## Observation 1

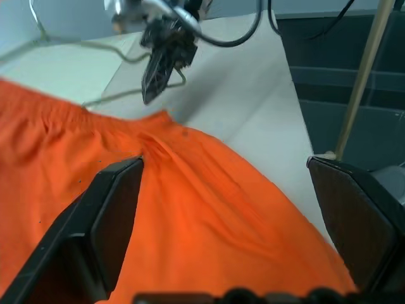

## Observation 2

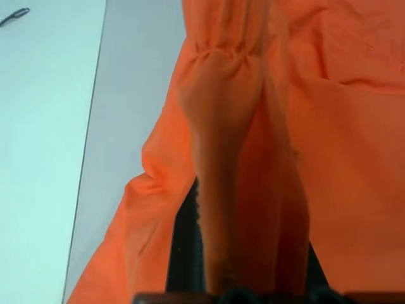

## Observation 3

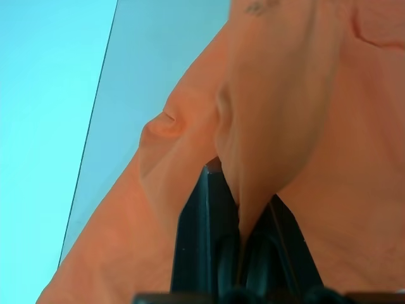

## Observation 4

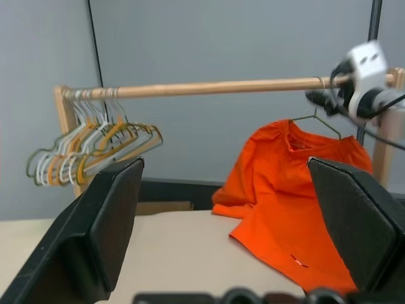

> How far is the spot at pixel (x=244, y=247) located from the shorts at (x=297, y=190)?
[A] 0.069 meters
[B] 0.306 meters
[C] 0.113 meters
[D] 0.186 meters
[D] 0.186 meters
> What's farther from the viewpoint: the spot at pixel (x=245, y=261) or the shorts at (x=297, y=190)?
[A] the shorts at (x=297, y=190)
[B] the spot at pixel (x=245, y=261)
[A] the shorts at (x=297, y=190)
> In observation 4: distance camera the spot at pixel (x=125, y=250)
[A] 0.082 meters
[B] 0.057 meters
[A] 0.082 meters
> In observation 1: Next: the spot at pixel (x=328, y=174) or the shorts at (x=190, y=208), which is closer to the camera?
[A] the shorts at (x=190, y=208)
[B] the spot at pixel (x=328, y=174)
[B] the spot at pixel (x=328, y=174)
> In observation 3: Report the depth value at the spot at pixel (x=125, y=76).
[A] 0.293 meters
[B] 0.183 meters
[A] 0.293 meters
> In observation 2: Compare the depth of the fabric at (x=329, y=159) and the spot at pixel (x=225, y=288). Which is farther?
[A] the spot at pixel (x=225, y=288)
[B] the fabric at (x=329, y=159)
[B] the fabric at (x=329, y=159)
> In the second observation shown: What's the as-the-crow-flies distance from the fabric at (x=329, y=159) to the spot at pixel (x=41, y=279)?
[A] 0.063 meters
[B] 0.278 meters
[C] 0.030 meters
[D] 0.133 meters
[B] 0.278 meters
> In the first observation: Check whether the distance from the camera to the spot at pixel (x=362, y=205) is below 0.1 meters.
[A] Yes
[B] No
[A] Yes
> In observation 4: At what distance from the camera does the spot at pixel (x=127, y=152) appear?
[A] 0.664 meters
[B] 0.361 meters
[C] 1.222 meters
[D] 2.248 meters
[A] 0.664 meters
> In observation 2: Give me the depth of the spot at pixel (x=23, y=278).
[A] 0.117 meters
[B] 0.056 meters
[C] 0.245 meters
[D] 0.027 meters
[C] 0.245 meters
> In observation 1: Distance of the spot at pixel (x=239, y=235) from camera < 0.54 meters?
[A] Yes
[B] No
[A] Yes
